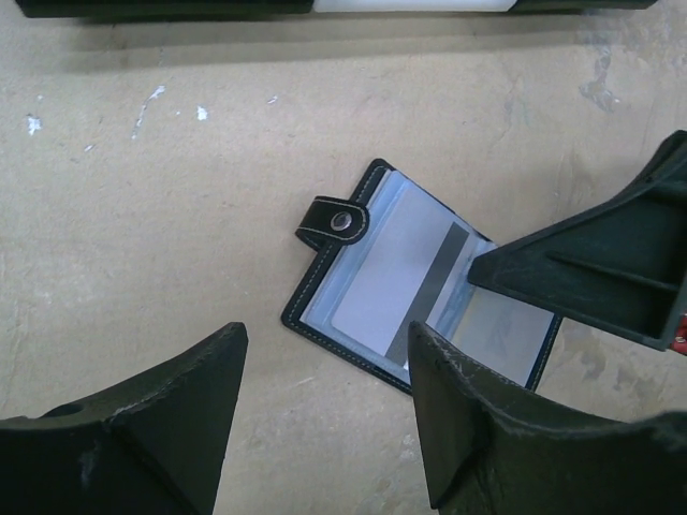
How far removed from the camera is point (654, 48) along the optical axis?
1.042 feet

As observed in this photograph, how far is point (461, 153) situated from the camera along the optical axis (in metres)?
0.25

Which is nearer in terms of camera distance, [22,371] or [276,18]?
[22,371]

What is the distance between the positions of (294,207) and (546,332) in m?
0.17

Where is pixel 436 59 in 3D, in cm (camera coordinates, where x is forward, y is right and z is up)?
(25.2, 5.3, 12.2)

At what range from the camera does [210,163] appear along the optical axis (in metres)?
0.20

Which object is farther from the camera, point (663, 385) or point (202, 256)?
point (663, 385)

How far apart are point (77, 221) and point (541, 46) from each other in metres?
0.30

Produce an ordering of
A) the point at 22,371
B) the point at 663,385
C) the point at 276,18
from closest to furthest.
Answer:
the point at 22,371 → the point at 276,18 → the point at 663,385

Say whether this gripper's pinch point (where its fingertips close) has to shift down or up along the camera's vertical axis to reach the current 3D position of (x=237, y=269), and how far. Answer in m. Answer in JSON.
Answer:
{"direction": "up", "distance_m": 0.021}

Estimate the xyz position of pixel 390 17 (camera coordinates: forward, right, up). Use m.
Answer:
(0.243, 0.024, 0.143)

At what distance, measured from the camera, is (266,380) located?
20.7 centimetres

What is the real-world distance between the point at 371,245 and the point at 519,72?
6.37 inches

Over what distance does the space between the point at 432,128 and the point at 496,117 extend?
0.159ft

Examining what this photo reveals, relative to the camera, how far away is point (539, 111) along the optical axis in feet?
0.91

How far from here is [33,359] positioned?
0.18 metres

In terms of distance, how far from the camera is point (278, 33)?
22.0cm

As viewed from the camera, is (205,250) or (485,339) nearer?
(205,250)

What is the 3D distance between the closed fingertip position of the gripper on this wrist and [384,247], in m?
0.09

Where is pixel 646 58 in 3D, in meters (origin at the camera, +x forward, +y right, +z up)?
(0.314, 0.227, 0.154)

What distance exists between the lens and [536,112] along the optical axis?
27.5 centimetres

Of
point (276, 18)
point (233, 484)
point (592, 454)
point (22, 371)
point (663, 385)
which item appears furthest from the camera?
point (663, 385)

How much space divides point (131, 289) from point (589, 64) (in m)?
0.33

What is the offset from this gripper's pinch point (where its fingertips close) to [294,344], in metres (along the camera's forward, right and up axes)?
(0.065, -0.019, -0.018)

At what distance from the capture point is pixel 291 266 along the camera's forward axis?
0.21 metres

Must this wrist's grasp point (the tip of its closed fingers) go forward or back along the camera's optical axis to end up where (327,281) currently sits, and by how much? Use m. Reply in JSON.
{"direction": "forward", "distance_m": 0.062}

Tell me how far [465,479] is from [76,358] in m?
0.17
